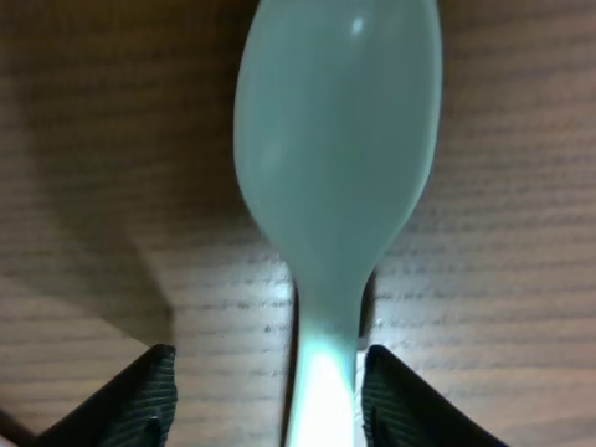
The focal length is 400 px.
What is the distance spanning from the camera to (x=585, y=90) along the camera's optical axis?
2.98 inches

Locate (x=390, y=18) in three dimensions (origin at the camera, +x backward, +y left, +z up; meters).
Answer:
(-0.062, -0.014, 0.031)

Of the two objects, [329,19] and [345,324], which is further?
[345,324]

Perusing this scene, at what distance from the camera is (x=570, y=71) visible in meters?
0.074

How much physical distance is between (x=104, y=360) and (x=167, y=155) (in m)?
0.059

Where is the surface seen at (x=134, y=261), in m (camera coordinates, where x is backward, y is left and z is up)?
(-0.084, 0.035, -0.008)

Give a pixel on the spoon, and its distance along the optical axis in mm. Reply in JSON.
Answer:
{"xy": [340, 148], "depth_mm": 69}

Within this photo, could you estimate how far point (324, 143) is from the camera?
6.9 cm

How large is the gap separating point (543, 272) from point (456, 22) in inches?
2.36

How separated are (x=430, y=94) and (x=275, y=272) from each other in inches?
1.83

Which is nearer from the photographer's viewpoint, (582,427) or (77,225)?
(77,225)

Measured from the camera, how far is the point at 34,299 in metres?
0.087

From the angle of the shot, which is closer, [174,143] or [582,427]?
[174,143]

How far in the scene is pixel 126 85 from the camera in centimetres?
6.7

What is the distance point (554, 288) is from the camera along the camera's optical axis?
0.099m

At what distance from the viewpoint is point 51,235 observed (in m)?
0.079

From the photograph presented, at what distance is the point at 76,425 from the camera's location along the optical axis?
59 millimetres

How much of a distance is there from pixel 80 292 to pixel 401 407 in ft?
0.232
